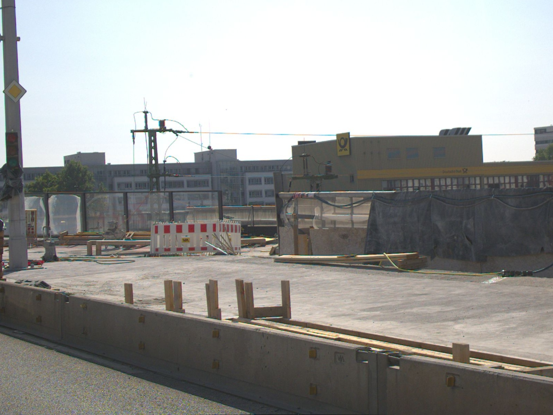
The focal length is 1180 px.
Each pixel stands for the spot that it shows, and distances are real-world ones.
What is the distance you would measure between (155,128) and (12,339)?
157 feet

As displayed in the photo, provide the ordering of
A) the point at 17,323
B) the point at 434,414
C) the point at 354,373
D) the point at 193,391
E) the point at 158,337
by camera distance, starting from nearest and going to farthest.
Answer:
the point at 434,414
the point at 354,373
the point at 193,391
the point at 158,337
the point at 17,323

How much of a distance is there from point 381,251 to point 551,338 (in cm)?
1173

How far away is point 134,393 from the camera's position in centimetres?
948

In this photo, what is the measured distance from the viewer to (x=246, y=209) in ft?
149

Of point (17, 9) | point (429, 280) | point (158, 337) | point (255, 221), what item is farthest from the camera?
point (255, 221)

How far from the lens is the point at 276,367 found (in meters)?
8.58

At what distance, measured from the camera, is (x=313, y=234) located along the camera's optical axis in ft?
89.5

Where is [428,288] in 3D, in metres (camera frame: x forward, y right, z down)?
(17.92, 2.31, 1.22)

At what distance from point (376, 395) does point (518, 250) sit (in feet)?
44.8

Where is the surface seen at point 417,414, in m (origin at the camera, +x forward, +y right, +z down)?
(7.00, 0.83, 1.21)

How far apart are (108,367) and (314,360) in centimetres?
326

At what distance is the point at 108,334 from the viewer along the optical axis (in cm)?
1159

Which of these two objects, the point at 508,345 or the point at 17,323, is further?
the point at 17,323

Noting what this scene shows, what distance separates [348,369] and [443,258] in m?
15.0

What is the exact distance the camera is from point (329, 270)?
73.0ft

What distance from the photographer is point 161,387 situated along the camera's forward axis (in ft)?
31.8

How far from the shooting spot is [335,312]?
15.9 meters

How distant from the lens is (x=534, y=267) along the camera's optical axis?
20391 mm

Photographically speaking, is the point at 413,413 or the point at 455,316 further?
the point at 455,316

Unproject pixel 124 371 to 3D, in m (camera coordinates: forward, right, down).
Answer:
(10.64, -1.36, 1.46)

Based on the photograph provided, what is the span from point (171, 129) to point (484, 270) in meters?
40.8

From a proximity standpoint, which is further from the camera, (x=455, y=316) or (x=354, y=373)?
(x=455, y=316)
